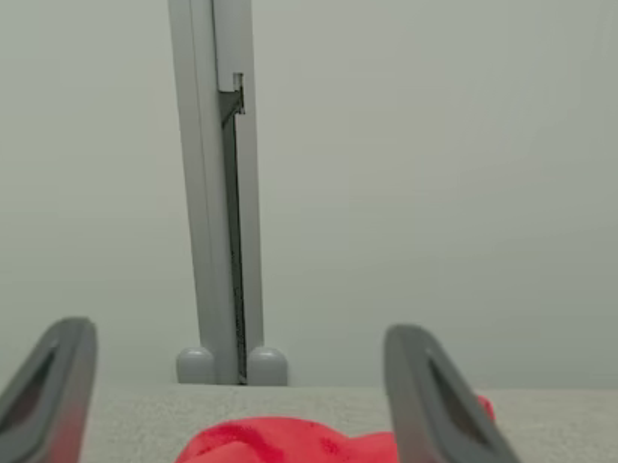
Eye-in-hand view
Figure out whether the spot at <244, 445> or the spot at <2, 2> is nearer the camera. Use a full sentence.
The nearer to the camera, of the spot at <2, 2> and the spot at <244, 445>, is the spot at <244, 445>.
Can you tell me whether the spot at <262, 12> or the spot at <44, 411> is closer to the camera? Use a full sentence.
Weighing the spot at <262, 12> against the spot at <44, 411> for camera distance, the nearer is the spot at <44, 411>.
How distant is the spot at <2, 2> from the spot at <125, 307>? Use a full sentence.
Taking depth into account, the spot at <125, 307> and the spot at <2, 2> are 28.7 cm apart.
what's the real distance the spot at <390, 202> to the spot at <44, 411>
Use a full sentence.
The distance from the spot at <390, 202> to the spot at <44, 411> is 57.8 cm.
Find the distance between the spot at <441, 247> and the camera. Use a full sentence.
The estimated depth of the spot at <441, 247> from the camera is 66.0 cm.
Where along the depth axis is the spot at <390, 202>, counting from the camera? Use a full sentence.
Looking through the camera, the spot at <390, 202> is about 65.1 cm away.
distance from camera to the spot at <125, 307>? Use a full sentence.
Seen from the camera, the spot at <125, 307> lies at a depth of 69.7 cm.
